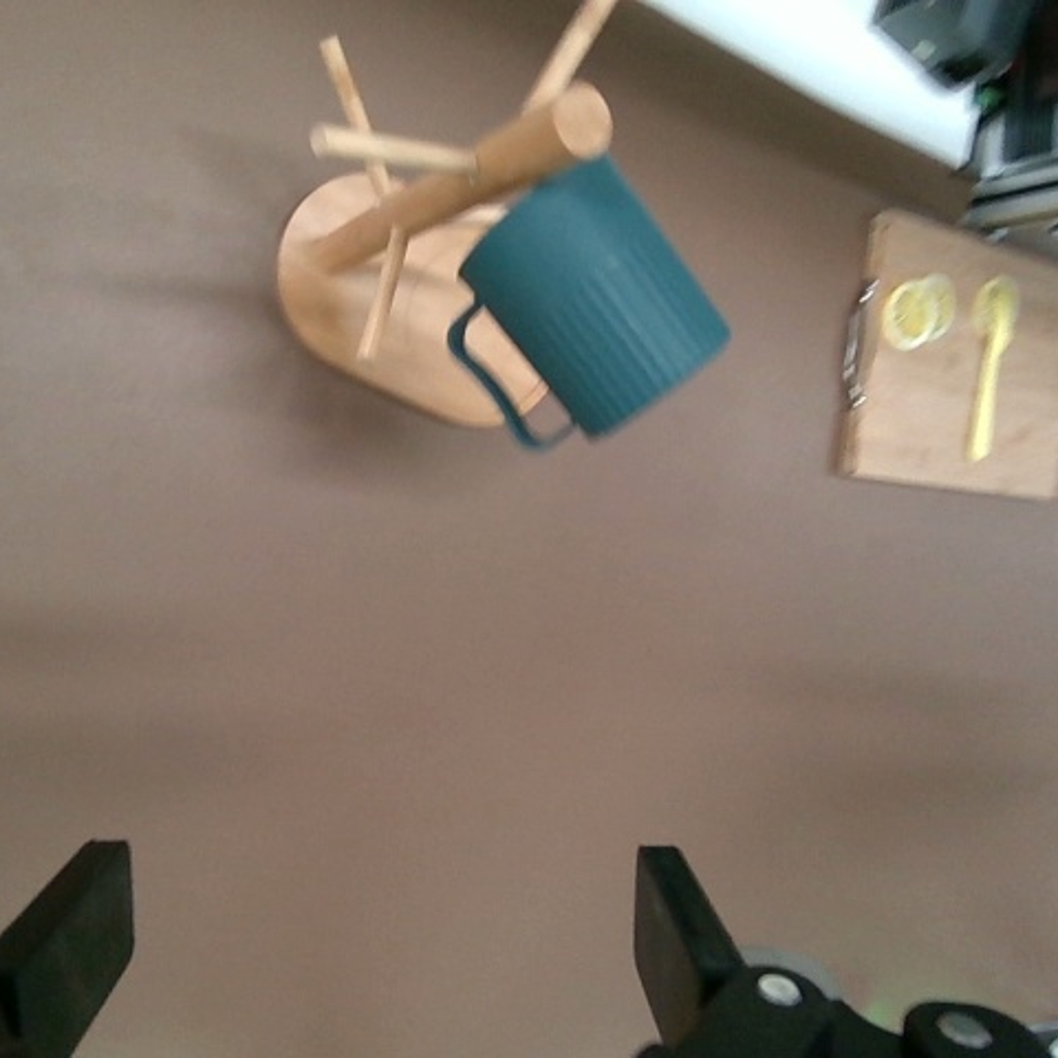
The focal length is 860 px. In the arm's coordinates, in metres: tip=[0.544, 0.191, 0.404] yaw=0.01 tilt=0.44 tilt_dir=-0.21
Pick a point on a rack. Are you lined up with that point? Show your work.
Rack: at (479, 166)
Spot straight below the gripper: (152, 538)
Gap right in the image ≈ 0.118 m
Gap up in the image ≈ 0.177 m
Image right, in the arm's axes = (cos(yaw), sin(yaw)) = (cos(0.01), sin(0.01)) = (1.000, 0.010)
Image up, in the arm's axes = (-sin(yaw), cos(yaw)) = (-0.010, 1.000)
Move = gap right * image right + gap up * image up = 0.118 * (1.000, 0.010) + 0.177 * (-0.010, 1.000) = (0.116, 0.178) m
New position = tip + move = (0.544, 0.191) + (0.116, 0.178) = (0.660, 0.369) m
Length of the move = sqrt(0.116^2 + 0.178^2) = 0.212 m
Lined up (within 0.02 m)? 0.212 >= 0.02, so no
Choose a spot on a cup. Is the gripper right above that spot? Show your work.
Cup: at (591, 303)
Spot straight below the gripper: (152, 538)
Gap right in the image ≈ 0.147 m
Gap up in the image ≈ 0.120 m
Image right, in the arm's axes = (cos(yaw), sin(yaw)) = (cos(0.01), sin(0.01)) = (1.000, 0.010)
Image up, in the arm's axes = (-sin(yaw), cos(yaw)) = (-0.010, 1.000)
Move = gap right * image right + gap up * image up = 0.147 * (1.000, 0.010) + 0.120 * (-0.010, 1.000) = (0.146, 0.121) m
New position = tip + move = (0.544, 0.191) + (0.146, 0.121) = (0.690, 0.312) m
Length of the move = sqrt(0.146^2 + 0.121^2) = 0.190 m
Lined up (within 0.02 m)? 0.190 >= 0.02, so no
